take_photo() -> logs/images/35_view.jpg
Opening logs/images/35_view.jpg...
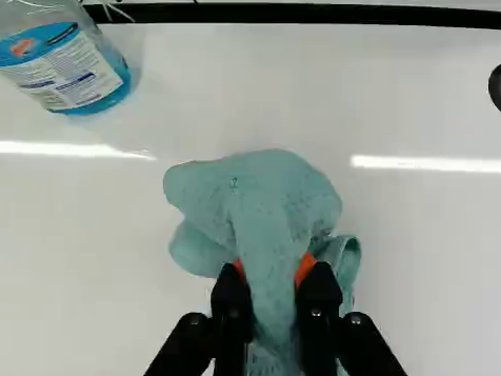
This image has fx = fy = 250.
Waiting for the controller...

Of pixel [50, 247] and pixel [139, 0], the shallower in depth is pixel [50, 247].
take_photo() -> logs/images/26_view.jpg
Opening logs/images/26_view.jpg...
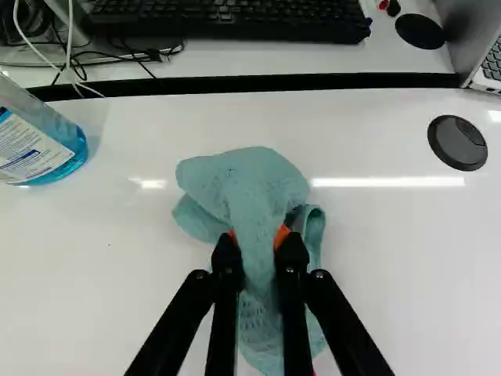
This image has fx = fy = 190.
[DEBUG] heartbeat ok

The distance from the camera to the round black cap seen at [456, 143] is 25.7 cm.
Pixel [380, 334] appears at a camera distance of 19.5 cm.
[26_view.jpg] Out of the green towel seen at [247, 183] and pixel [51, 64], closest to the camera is the green towel seen at [247, 183].
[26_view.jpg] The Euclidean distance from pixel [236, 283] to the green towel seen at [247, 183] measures 6.2 cm.
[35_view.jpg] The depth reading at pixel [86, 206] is 32.3 cm.
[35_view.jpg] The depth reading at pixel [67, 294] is 29.8 cm.
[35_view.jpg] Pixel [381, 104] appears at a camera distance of 32.3 cm.
